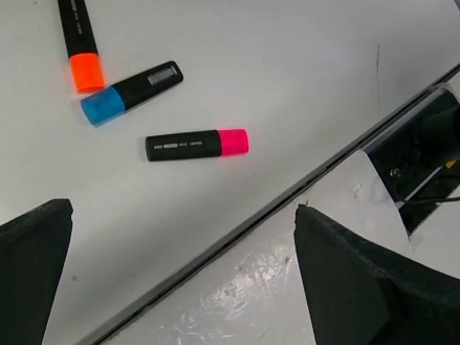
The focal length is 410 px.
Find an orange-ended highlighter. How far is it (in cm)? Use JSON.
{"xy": [82, 46], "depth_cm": 36.9}
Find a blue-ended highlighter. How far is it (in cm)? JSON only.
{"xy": [124, 95], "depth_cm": 37.5}
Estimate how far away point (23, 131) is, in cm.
35.0
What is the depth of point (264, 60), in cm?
46.8
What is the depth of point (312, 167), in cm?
46.4
